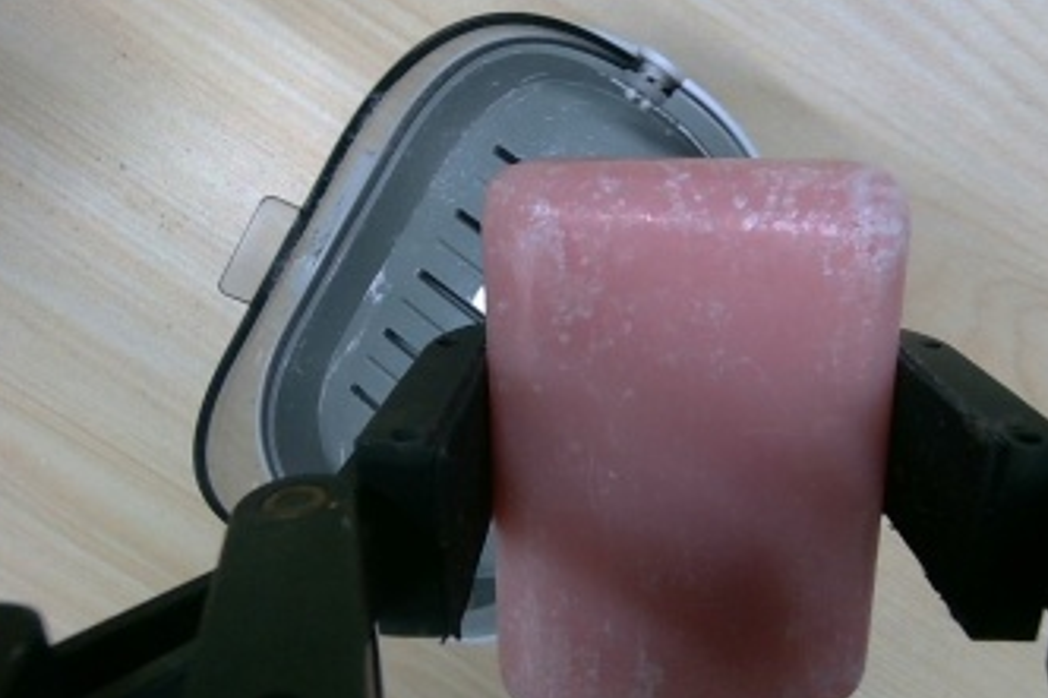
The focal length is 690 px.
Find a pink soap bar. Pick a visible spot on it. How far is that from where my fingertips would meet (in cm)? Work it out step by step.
Where the fingertips would meet: at (675, 371), depth ≈ 11.2 cm
Pink soap bar: at (692, 276), depth ≈ 7.8 cm
Ahead = object depth − fingertip depth = 7.8 − 11.2 = -3.4 cm
Right of the fingertips ≈ -0.1 cm
Down from the fingertips ≈ -1.3 cm
Straight-line distance = √(ahead² + right² + down²) = √((-3.4)² + (-0.1)² + (-1.3)²) = 3.6 cm
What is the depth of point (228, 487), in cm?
19.8
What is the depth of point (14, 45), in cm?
17.1
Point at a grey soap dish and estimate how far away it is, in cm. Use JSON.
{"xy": [355, 273], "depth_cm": 15.2}
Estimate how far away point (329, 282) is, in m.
0.147
